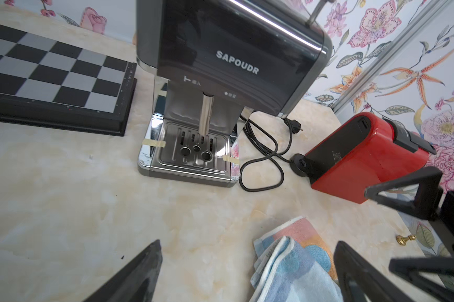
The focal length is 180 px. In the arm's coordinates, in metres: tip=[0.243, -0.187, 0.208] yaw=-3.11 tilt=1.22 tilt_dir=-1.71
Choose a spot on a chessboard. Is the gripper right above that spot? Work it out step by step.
Chessboard: at (67, 87)
Spot straight below the gripper: (181, 289)
Offset right in the image ~ -0.238 m
Offset up in the image ~ 0.227 m
Image right, in the arm's axes = (cos(yaw), sin(yaw)) = (cos(-3.11), sin(-3.11)) = (-1.000, -0.032)
Image up, in the arm's axes = (-sin(yaw), cos(yaw)) = (0.032, -1.000)
Move = offset right * image right + offset up * image up = -0.238 * (-1.000, -0.032) + 0.227 * (0.032, -1.000) = (0.245, -0.219) m
New position = tip + move = (0.243, -0.187) + (0.245, -0.219) = (0.488, -0.406) m
Length of the move = sqrt(0.245**2 + (-0.219)**2) = 0.329 m
Lined up (within 0.02 m)? 0.329 >= 0.02, so no
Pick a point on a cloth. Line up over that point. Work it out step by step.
Cloth: at (297, 229)
Spot straight below the gripper: (181, 289)
Offset right in the image ~ 0.163 m
Offset up in the image ~ 0.080 m
Image right, in the arm's axes = (cos(yaw), sin(yaw)) = (cos(-3.11), sin(-3.11)) = (-1.000, -0.032)
Image up, in the arm's axes = (-sin(yaw), cos(yaw)) = (0.032, -1.000)
Move = offset right * image right + offset up * image up = 0.163 * (-1.000, -0.032) + 0.080 * (0.032, -1.000) = (-0.160, -0.085) m
New position = tip + move = (0.243, -0.187) + (-0.160, -0.085) = (0.083, -0.272) m
Length of the move = sqrt((-0.160)**2 + (-0.085)**2) = 0.181 m
Lined up before the move (within 0.02 m)? 0.181 >= 0.02, so no
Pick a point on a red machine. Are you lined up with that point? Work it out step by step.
Red machine: at (370, 152)
Spot straight below the gripper: (181, 289)
Offset right in the image ~ 0.302 m
Offset up in the image ~ 0.215 m
Image right, in the arm's axes = (cos(yaw), sin(yaw)) = (cos(-3.11), sin(-3.11)) = (-1.000, -0.032)
Image up, in the arm's axes = (-sin(yaw), cos(yaw)) = (0.032, -1.000)
Move = offset right * image right + offset up * image up = 0.302 * (-1.000, -0.032) + 0.215 * (0.032, -1.000) = (-0.295, -0.225) m
New position = tip + move = (0.243, -0.187) + (-0.295, -0.225) = (-0.052, -0.412) m
Length of the move = sqrt((-0.295)**2 + (-0.225)**2) = 0.371 m
Lined up (within 0.02 m)? 0.371 >= 0.02, so no
